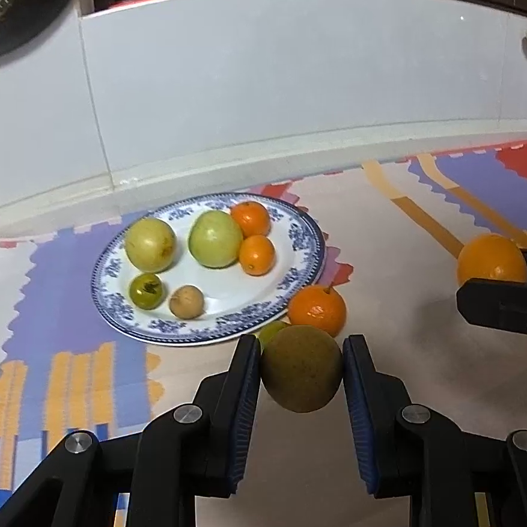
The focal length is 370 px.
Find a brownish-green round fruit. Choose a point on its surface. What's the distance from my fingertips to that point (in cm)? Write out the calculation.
Where the fingertips would meet: pixel (300, 347), depth ≈ 13.1 cm
Brownish-green round fruit: pixel (300, 359), depth ≈ 10.8 cm
Ahead = object depth - fingertip depth = 10.8 - 13.1 = -2.3 cm
Right of the fingertips ≈ 0.0 cm
Down from the fingertips ≈ -0.2 cm
Distance = sqrt(ahead^2 + right^2 + down^2) = sqrt((-2.3)^2 + 0.0^2 + (-0.2)^2) = 2.3 cm
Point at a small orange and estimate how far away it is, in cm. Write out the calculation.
Pixel: (316, 305)
Edges: (290, 299), (345, 315)
Span in the image = sqrt((345 - 290)^2 + (315 - 299)^2) = 57 px
True span ≈ 3.9 cm
Depth = focal length * true span / span in the image = 370 * 3.9 / 57 = 25.3 cm
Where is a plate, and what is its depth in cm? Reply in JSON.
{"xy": [243, 303], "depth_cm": 28.7}
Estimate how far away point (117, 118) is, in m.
0.351
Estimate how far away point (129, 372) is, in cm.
23.6
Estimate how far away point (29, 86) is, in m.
0.288
